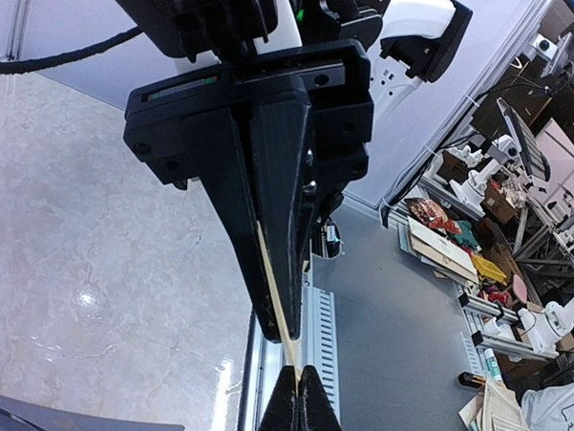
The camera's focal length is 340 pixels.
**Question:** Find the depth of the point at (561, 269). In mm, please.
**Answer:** 2583 mm

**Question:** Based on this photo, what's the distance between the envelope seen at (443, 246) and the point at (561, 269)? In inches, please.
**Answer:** 117.9 in

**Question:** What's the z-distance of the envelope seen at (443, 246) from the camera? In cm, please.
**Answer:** 79.4 cm

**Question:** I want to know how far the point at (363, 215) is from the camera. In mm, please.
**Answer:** 778 mm

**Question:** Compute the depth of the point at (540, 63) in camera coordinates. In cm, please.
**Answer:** 54.0 cm

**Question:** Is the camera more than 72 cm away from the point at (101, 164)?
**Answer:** No

